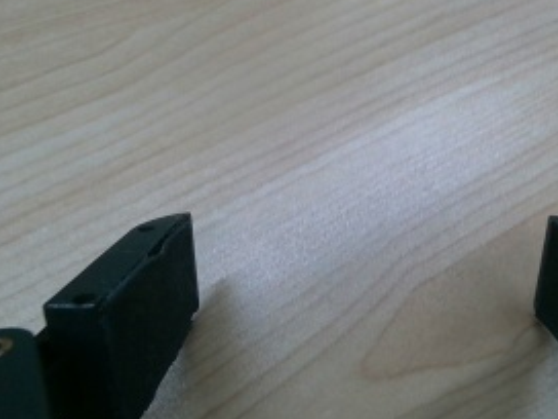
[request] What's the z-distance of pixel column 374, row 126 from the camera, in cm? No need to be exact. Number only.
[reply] 13
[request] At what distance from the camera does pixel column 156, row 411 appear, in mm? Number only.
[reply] 96
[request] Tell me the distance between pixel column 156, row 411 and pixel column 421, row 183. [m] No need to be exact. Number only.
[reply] 0.08
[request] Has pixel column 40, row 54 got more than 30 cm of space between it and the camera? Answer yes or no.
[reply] no
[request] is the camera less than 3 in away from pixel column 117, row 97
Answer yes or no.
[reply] no
